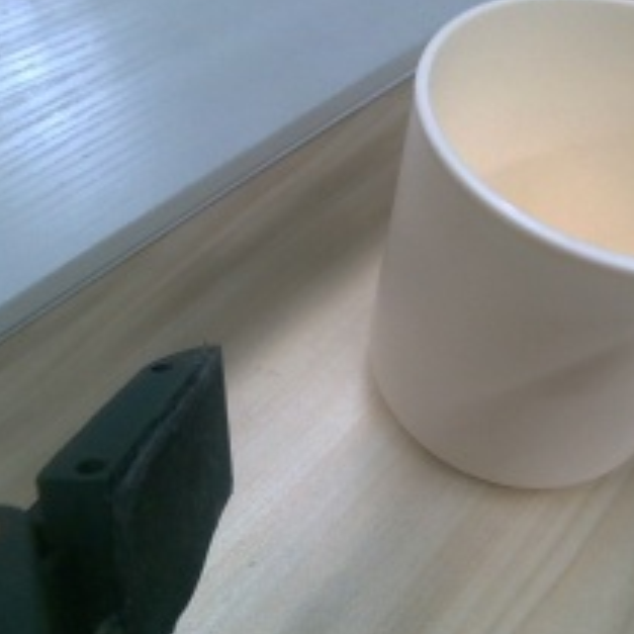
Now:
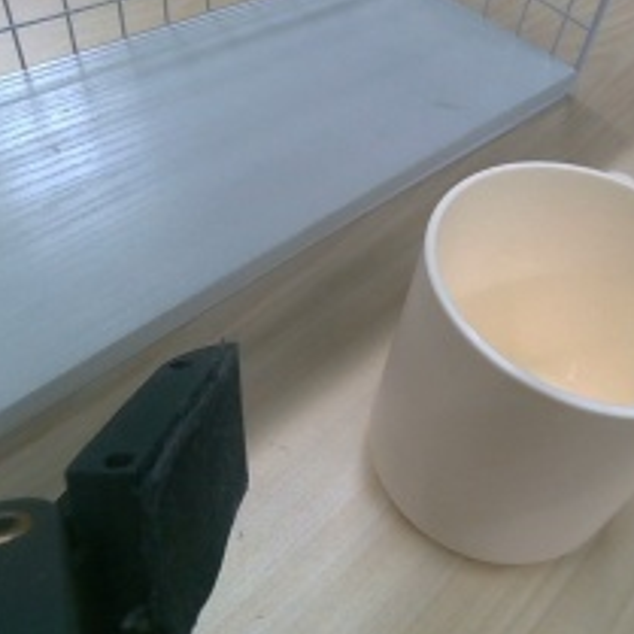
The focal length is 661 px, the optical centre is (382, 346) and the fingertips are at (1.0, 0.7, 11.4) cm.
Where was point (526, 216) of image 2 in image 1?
[551, 62]
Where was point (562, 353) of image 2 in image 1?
[610, 233]
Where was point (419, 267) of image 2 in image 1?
[413, 135]
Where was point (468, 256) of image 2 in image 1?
[480, 115]
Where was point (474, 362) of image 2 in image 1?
[503, 252]
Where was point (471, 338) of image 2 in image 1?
[504, 214]
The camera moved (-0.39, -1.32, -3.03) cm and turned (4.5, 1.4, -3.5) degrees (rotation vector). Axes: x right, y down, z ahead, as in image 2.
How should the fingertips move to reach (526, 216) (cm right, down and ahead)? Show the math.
In image 1: (551, 62)
Lens distortion: small
Without the rotation = (551, 62) rotated by (-4.5, -1.4, 3.5) degrees = (544, 133)
Shift in y = 133 - 216 = -83 px
Pixels from centre = 133 - 346 = -213 px
Depth = (focal length × move down - pixels from centre × move ahead) / shift = (661 × (-1.32) - (-213) × (-3.03)) / (-83) = (-872.52 - 645.39) / (-83) = -1517.91 / (-83) = 18.3 cm
Right of the camera = (x - centre x) × depth / focal length = (526 - 382) × 18.3 / 661 = 4.0 cm
Down from the camera = (y - centre y) × depth / focal length = (216 - 346) × 18.3 / 661 = -3.6 cm
From the fingertips = (right, down, depth) - fingertips = (4.0, -3.6, 18.3) - (1.0, 0.7, 11.4) = (3.0, -4.3, 6.9) cm
Between the fingers? no
